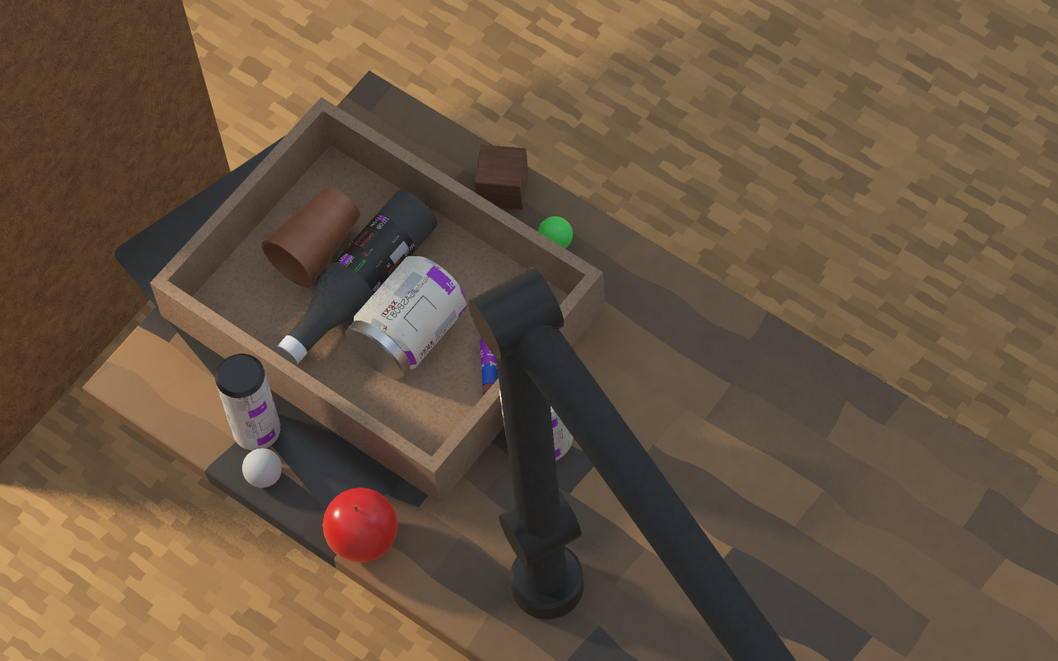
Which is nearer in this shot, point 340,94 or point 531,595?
point 531,595

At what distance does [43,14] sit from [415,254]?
0.54 m

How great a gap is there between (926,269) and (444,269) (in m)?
1.00

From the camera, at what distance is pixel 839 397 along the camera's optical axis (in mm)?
3061

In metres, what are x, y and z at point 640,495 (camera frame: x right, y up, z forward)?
(0.097, -0.142, 2.423)

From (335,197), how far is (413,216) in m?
0.09

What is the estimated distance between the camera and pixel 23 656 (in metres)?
3.64

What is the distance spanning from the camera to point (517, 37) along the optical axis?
13.333 feet

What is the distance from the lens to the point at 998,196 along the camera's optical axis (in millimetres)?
3888

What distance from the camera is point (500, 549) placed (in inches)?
117.95

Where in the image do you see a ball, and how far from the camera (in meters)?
[262, 468], 3.014 meters

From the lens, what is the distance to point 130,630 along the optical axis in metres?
3.65

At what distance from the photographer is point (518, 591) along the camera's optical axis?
2.93m

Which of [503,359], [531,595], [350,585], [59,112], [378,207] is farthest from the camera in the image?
[350,585]

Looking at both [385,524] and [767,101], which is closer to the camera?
[385,524]

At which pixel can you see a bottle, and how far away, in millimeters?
(360,271), 3102 millimeters

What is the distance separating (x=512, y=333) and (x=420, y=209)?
74.6 cm

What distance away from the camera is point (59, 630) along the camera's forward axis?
365.2 cm

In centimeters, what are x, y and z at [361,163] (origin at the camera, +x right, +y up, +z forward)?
(-19.3, 19.3, 323.4)
